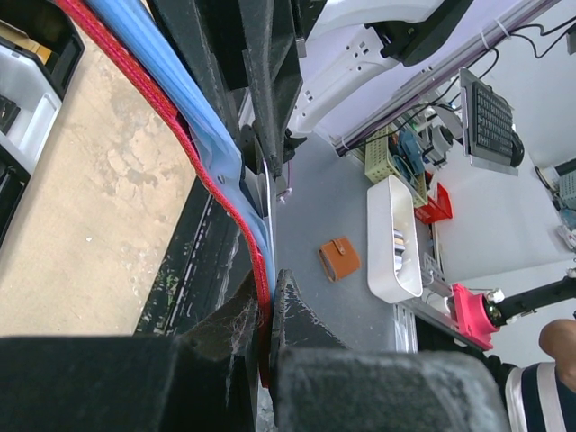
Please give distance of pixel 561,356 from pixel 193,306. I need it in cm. 93.0
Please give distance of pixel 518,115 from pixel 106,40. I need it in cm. 307.6
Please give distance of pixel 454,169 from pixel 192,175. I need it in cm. 330.3
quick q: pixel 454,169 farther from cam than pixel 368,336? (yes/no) Yes
